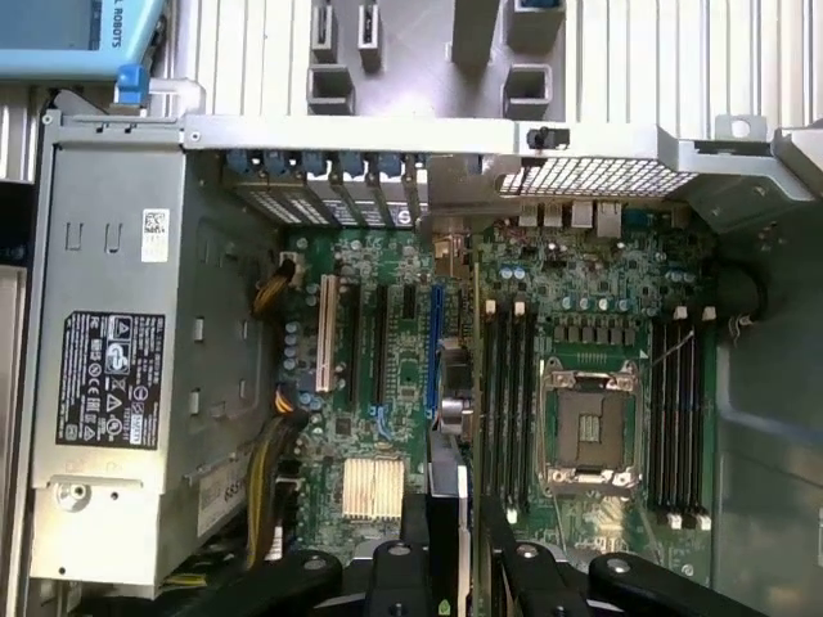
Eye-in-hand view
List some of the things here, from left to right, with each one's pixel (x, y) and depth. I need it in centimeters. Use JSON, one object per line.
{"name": "silver power supply unit", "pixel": [151, 396], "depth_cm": 23.8}
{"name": "green motherboard", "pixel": [593, 359], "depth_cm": 37.3}

